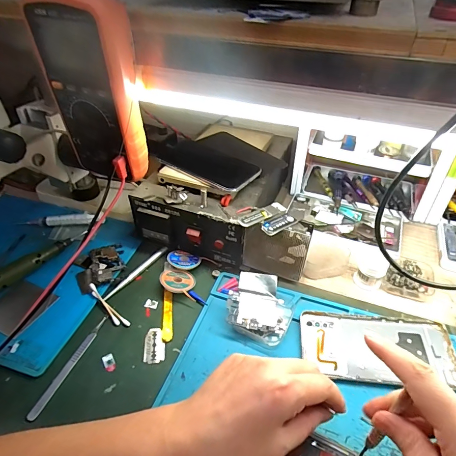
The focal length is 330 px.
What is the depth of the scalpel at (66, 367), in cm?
36.0
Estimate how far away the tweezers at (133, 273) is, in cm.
45.0
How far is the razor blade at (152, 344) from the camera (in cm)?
37.7
